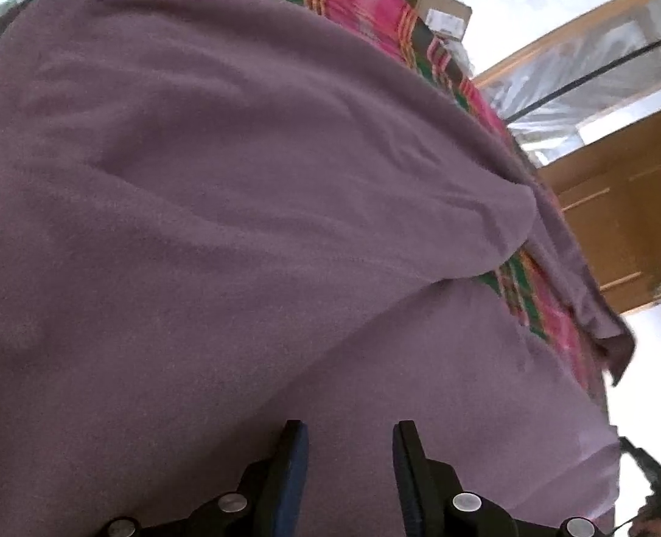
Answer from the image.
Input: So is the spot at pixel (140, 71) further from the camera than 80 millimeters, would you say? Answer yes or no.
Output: yes
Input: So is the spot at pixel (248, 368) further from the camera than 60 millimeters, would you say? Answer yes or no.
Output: yes
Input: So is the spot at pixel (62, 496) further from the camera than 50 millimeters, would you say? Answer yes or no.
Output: yes
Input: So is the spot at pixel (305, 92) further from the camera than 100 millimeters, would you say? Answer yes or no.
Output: yes
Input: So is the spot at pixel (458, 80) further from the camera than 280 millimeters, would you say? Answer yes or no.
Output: yes
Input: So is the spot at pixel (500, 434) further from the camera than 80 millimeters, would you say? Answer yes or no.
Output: yes
